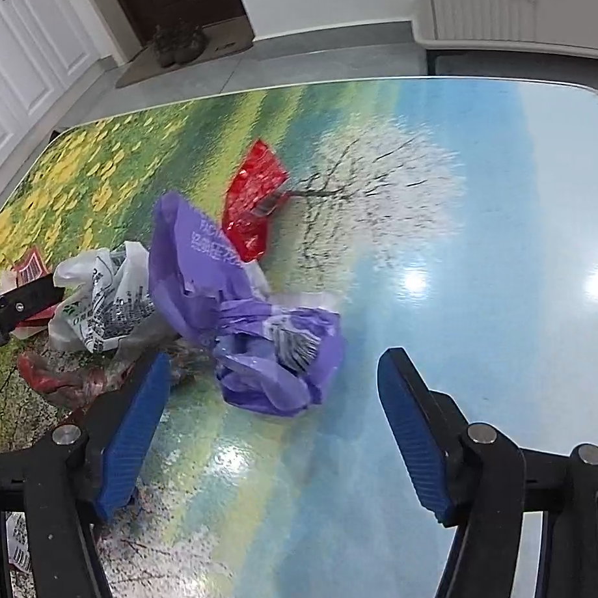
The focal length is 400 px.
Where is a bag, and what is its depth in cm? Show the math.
Location: (278, 356)
Edge pixels: (149, 257), (326, 391)
Size in pixels = sqrt((326 - 149)^2 + (391 - 257)^2) = 222 px
Actual size: about 8.1 cm
Depth = focal length * actual size / size in pixels = 400 * 8.1 / 222 = 14.6 cm
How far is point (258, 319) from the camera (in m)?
0.14
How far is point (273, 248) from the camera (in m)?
0.22
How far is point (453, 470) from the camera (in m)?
0.07
